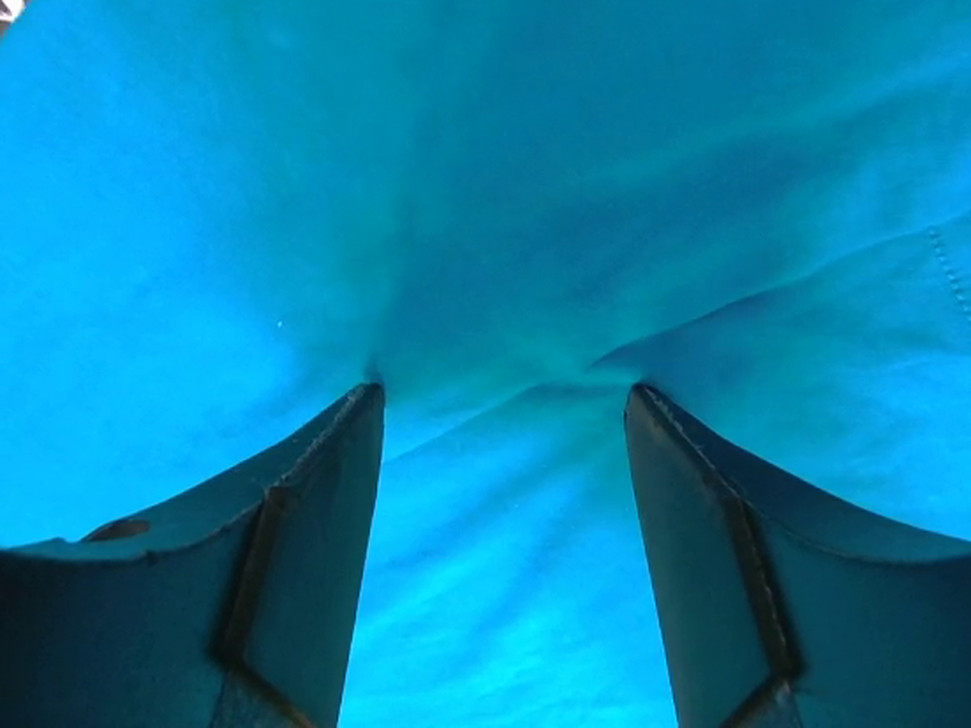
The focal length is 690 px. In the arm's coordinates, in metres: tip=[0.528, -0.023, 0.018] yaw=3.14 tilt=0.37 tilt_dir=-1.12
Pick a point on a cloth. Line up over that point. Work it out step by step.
Cloth: at (513, 150)
Going straight down, the gripper lands at: (505, 391)
Gap right in the picture ≈ 0.003 m
Gap up in the picture ≈ 0.056 m
Picture right, in the arm's axes = (cos(yaw), sin(yaw)) = (cos(3.14), sin(3.14)) = (-1.000, 0.002)
Picture up, in the arm's axes = (-sin(yaw), cos(yaw)) = (-0.002, -1.000)
Move = gap right × picture right + gap up × picture up = 0.003 × (-1.000, 0.002) + 0.056 × (-0.002, -1.000) = (-0.003, -0.056) m
Target = tip + move = (0.528, -0.023) + (-0.003, -0.056) = (0.525, -0.079) m
Distance to move = √((-0.003)² + (-0.056)²) = 0.056 m
Lined up before the move (within 0.02 m)? 0.056 ≥ 0.02, so no
